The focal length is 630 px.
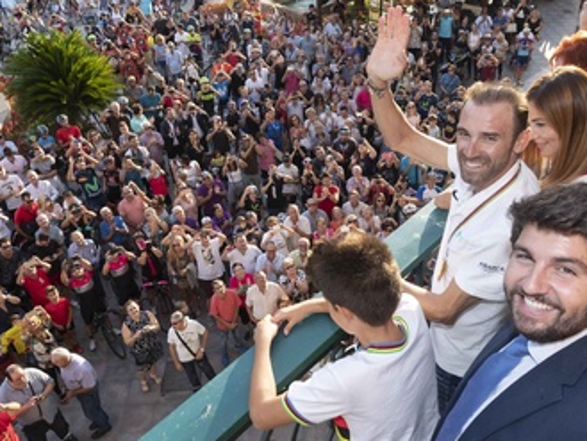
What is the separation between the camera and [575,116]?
7.50ft

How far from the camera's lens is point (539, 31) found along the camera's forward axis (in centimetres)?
2036

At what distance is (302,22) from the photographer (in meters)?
19.7

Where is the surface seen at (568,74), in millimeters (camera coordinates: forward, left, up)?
(2323, -1029, 546)

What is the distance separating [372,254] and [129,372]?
7.80 metres

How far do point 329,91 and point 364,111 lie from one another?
2143 mm

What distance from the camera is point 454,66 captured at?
1516 cm

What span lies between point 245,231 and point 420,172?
3.44m

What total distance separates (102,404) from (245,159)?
17.0ft

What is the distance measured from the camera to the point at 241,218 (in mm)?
9343

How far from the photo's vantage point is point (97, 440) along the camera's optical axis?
7.94m

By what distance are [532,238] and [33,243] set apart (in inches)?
379

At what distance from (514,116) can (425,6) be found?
19323 millimetres

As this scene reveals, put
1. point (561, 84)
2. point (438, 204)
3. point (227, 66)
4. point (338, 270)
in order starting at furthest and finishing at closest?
point (227, 66)
point (438, 204)
point (561, 84)
point (338, 270)

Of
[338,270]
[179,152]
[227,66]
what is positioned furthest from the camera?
[227,66]

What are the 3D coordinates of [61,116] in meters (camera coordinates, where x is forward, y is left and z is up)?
(13.17, 4.68, 2.10)

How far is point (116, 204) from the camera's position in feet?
36.9

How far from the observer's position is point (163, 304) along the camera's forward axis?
31.7 ft

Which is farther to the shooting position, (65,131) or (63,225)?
(65,131)

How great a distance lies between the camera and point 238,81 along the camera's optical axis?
15337mm

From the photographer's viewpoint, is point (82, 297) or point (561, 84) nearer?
point (561, 84)

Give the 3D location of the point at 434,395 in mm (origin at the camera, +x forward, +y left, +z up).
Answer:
(2234, -506, -625)

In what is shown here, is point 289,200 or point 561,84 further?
point 289,200
